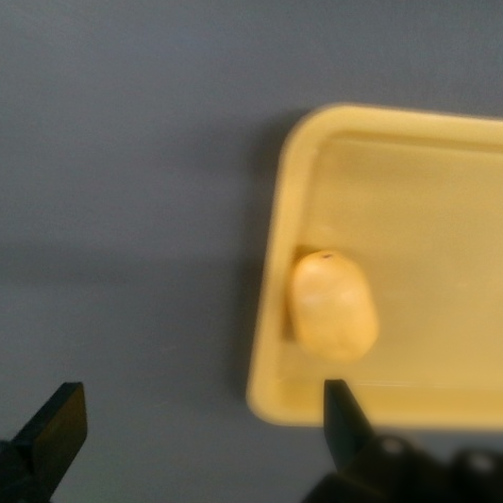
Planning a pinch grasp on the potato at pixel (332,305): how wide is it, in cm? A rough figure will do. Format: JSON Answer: {"estimate_cm": 6}
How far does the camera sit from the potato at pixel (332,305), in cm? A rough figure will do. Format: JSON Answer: {"estimate_cm": 28}
